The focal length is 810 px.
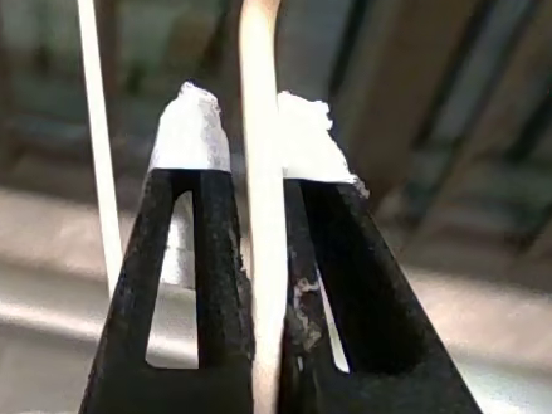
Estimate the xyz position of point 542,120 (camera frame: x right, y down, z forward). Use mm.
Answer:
(271, -91, 872)

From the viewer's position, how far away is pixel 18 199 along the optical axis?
1.029m

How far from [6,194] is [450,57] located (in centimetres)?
58.2

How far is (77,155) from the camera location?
1.034m

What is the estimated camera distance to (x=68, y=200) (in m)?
1.034

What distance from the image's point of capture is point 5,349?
120.2 centimetres

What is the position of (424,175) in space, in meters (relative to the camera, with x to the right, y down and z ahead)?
(0.165, -0.037, 0.956)

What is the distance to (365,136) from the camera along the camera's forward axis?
899mm

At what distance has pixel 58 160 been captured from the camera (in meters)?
1.027

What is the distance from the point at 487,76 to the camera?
830mm

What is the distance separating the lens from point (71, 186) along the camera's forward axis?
39.78 inches

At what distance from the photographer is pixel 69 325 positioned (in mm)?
1188

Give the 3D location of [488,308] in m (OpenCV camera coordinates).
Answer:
(0.256, 0.124, 1.047)
